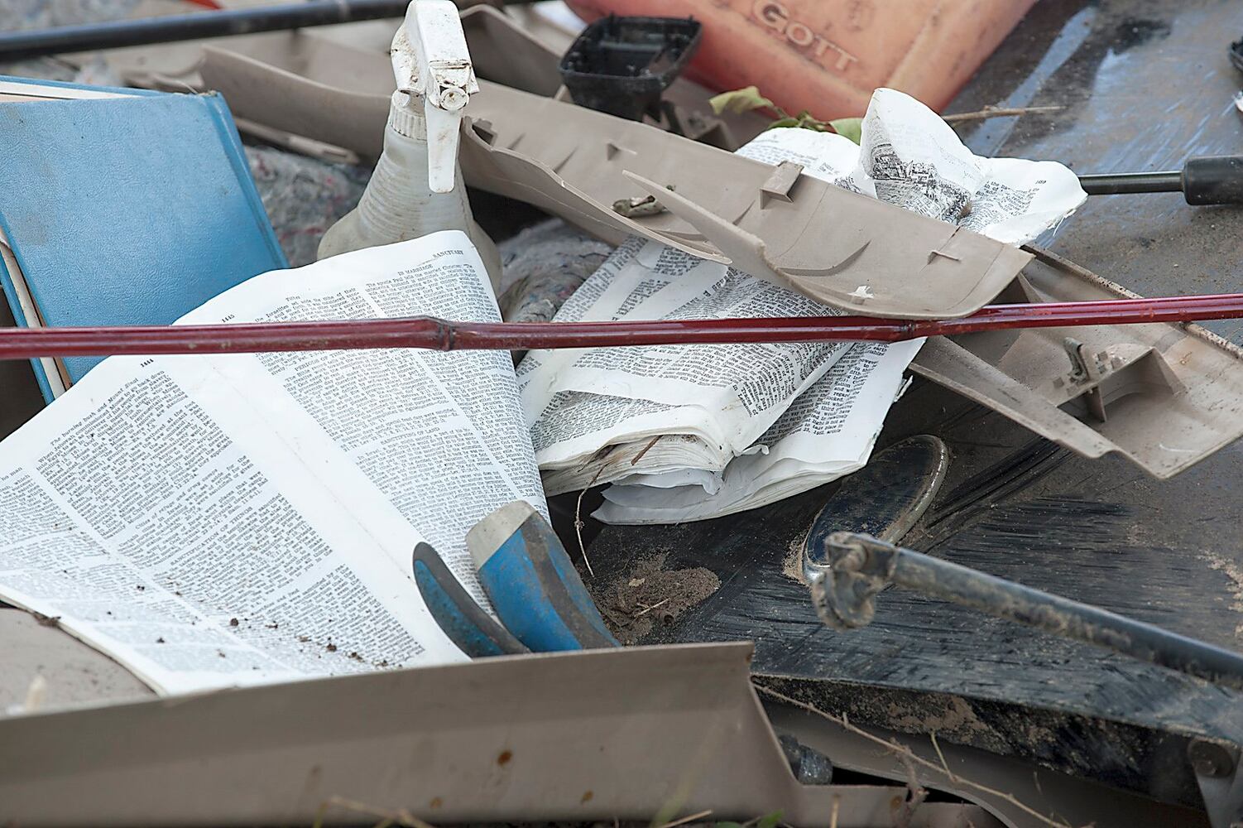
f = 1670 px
the black plastic piece at pixel x=628, y=62 est. width ... 7.5 centimeters
depth at the black plastic piece at pixel x=628, y=62 ... 85.5 centimeters
